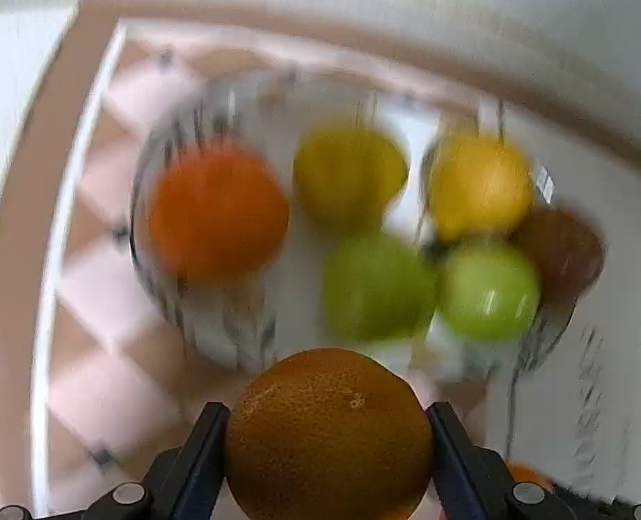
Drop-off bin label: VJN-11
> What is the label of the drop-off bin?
The drop-off bin is labelled VJN-11.
> Let me know the depth of the spot near (211, 333). Round it. Tell me briefly.
I'd estimate 21cm.
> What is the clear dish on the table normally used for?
Holding or serving food
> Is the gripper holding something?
Yes, it is.
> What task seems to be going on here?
The gripper seems to be picking up or placing fruit near the clear dishes.
